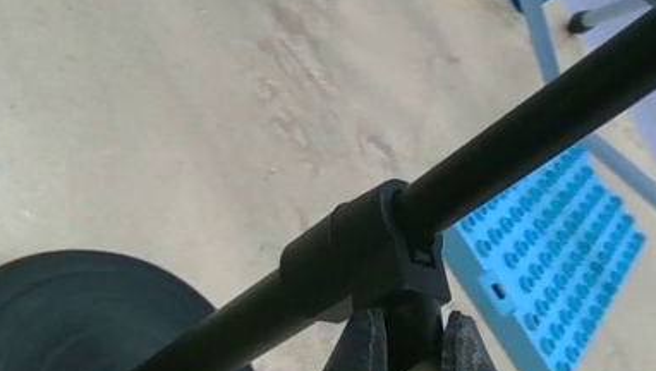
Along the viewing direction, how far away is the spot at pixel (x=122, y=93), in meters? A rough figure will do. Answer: 0.32
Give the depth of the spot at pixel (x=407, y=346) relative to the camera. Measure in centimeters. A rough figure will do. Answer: 12
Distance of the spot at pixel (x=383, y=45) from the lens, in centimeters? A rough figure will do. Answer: 45
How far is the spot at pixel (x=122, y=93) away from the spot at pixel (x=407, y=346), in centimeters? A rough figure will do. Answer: 23
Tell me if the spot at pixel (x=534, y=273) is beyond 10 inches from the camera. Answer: Yes
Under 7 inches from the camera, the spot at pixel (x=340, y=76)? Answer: No
